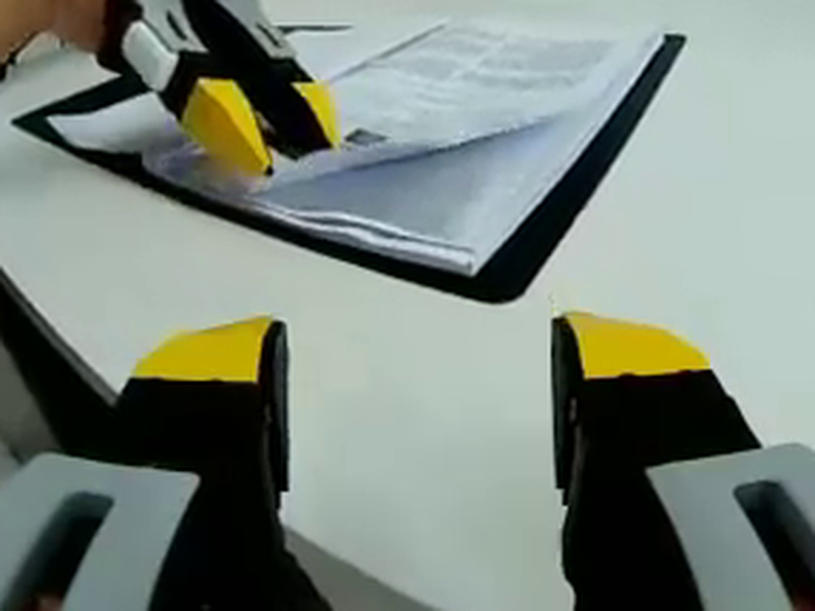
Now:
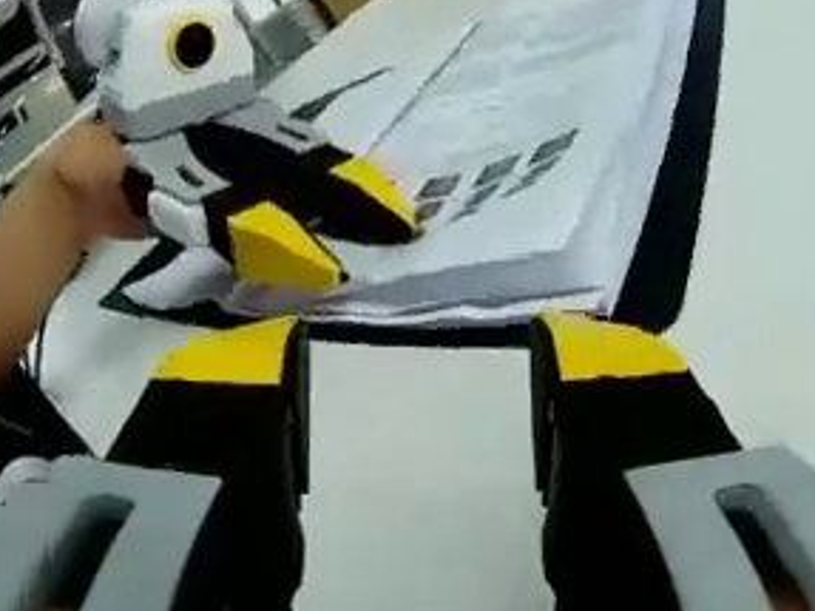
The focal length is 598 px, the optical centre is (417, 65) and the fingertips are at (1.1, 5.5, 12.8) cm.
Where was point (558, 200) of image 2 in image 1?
[466, 179]
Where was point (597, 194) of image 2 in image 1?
[495, 189]
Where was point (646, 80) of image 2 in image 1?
[568, 124]
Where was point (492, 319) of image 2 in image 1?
[382, 247]
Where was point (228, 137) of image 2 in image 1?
[215, 11]
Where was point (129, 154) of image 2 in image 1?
out of view
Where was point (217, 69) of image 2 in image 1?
out of view
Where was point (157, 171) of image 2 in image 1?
[148, 7]
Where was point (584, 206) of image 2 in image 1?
[481, 193]
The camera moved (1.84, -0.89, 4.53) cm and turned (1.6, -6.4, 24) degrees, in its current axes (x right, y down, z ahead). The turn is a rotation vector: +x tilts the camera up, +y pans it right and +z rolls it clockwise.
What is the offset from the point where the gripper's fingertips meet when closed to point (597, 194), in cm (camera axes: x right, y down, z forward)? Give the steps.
Match in image 1: (495, 189)
Lens distortion: too large to triangulate
Estimated depth ≈ 17.5 cm
Right of the camera ≈ 5.5 cm
Down from the camera ≈ 4.0 cm
From the fingertips = (right, down, depth) − fingertips = (5.5, 4.0, 17.5) − (1.1, 5.5, 12.8) = (4.4, -1.5, 4.7) cm
Between the fingers? no
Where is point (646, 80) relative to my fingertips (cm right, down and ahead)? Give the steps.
Match in image 1: (568, 124)
Lens distortion: too large to triangulate
Estimated depth ≈ 22.2 cm
Right of the camera ≈ 8.9 cm
Down from the camera ≈ 0.6 cm
From the fingertips = (right, down, depth) − fingertips = (8.9, 0.6, 22.2) − (1.1, 5.5, 12.8) = (7.8, -4.9, 9.4) cm
Between the fingers? no
